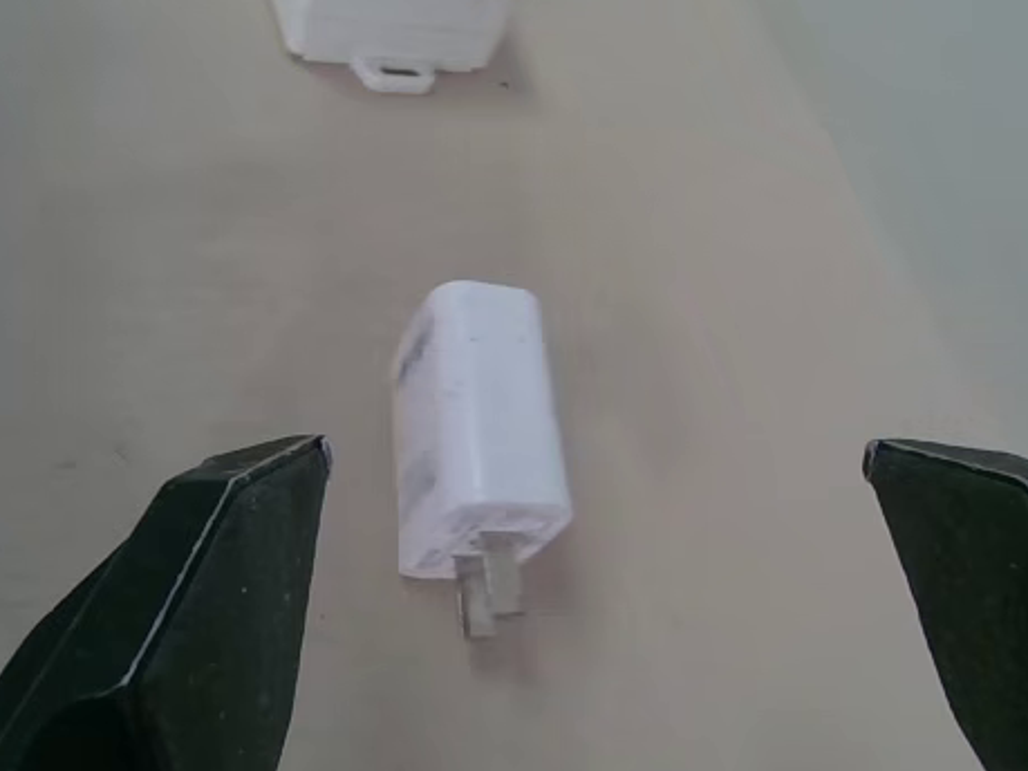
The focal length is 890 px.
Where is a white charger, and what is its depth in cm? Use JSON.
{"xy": [484, 500], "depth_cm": 14.4}
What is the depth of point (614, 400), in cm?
20.9
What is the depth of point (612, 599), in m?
0.182
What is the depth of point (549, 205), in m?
0.233
